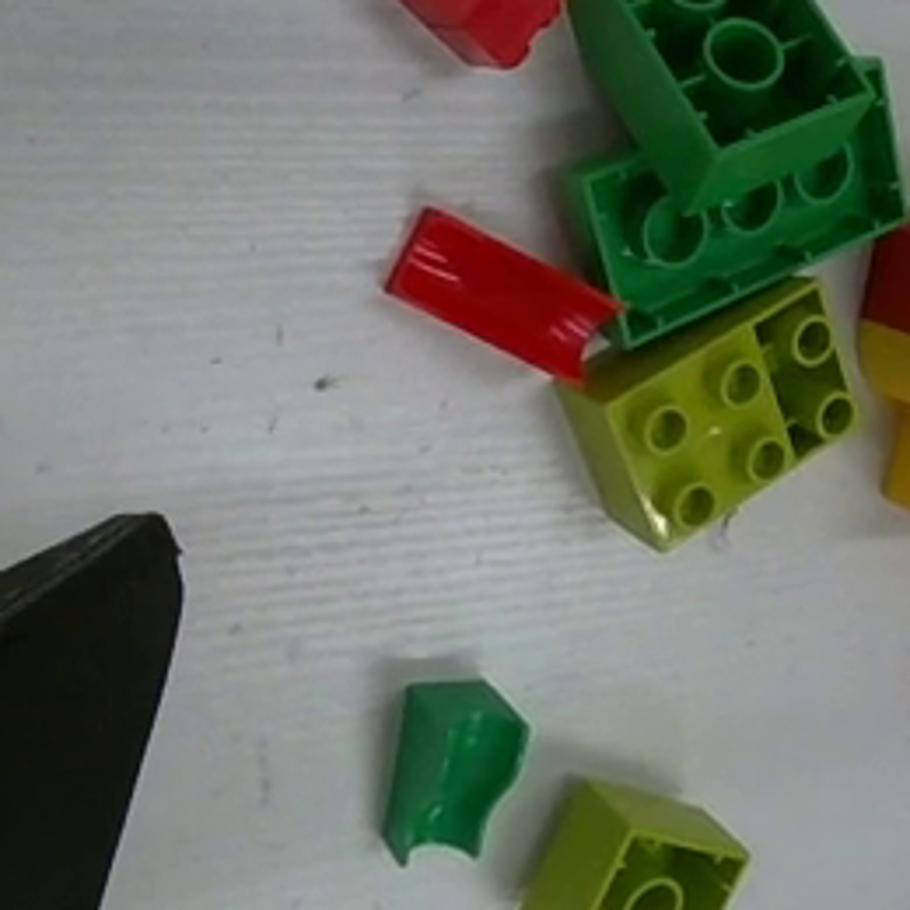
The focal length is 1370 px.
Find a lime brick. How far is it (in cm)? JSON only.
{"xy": [715, 411], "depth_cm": 24.0}
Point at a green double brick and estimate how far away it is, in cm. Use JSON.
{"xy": [722, 99], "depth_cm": 21.7}
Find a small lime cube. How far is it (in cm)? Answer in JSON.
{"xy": [638, 876], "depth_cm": 25.9}
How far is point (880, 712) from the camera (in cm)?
30.8
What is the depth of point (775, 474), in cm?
24.7
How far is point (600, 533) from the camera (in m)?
0.258
